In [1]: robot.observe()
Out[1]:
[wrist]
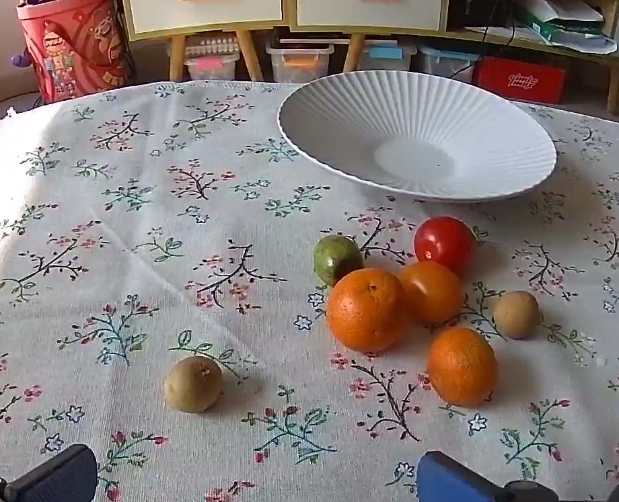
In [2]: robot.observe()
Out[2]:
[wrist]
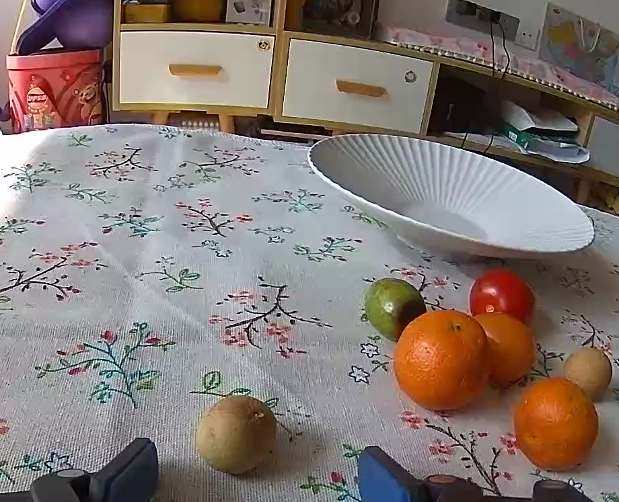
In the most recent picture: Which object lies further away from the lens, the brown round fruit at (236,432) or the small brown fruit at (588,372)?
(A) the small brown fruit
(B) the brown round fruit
(A)

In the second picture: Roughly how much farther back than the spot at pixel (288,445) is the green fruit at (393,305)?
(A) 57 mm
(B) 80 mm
(A)

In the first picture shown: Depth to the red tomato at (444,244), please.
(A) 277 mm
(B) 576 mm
(A)

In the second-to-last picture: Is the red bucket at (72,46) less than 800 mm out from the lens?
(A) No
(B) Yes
(A)

